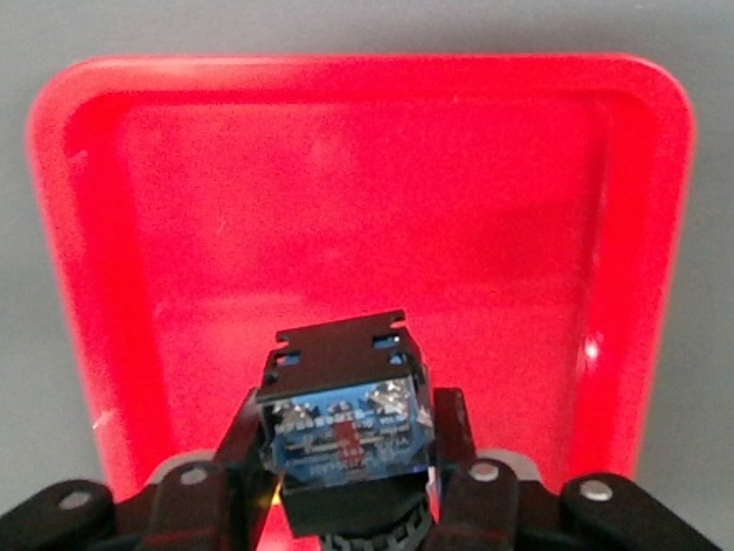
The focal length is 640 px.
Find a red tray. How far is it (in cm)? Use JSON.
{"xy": [233, 202], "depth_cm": 28.4}
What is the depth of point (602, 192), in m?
0.288
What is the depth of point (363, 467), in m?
0.133
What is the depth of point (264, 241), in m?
0.293
